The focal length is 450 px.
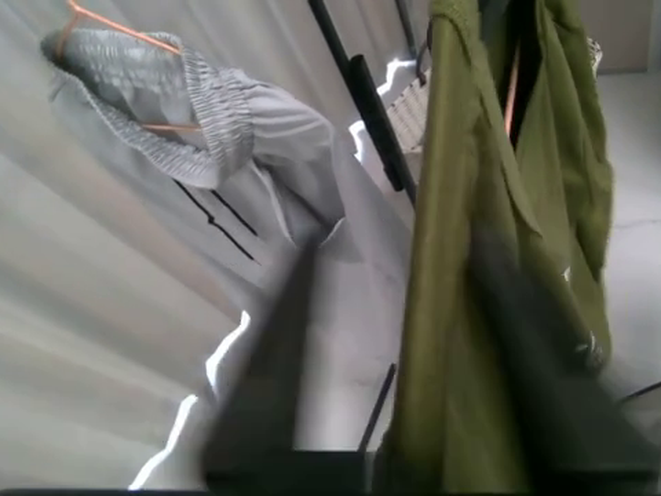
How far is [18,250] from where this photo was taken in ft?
3.220

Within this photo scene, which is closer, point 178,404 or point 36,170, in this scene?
point 36,170

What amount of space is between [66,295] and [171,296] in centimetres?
28.9

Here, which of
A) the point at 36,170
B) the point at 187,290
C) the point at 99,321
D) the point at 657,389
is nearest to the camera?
the point at 657,389

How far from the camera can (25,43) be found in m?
0.911

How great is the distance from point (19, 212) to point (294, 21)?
0.975 metres

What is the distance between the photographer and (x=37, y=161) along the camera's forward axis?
0.979 m

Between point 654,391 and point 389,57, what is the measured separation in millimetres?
1700

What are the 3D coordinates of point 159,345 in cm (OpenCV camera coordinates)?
(-48.6, 27.8, 130.9)

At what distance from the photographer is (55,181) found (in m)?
1.017

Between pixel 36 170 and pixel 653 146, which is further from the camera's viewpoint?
pixel 653 146

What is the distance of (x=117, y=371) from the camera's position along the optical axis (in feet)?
4.001

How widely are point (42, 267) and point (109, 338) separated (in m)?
0.254

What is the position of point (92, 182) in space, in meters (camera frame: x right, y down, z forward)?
(-0.555, -0.154, 1.084)

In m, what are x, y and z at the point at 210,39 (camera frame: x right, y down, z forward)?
(-0.329, -0.576, 1.256)

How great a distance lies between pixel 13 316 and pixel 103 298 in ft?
0.650

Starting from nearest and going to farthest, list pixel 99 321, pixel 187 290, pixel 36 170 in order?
pixel 36 170
pixel 99 321
pixel 187 290

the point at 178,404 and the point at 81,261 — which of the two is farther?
the point at 178,404

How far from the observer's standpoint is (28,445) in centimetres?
106.8

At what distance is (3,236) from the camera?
0.954 metres

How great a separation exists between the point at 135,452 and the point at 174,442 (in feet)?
0.403

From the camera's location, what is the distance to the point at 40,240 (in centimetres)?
101.3

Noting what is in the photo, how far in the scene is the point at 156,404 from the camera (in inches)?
52.40
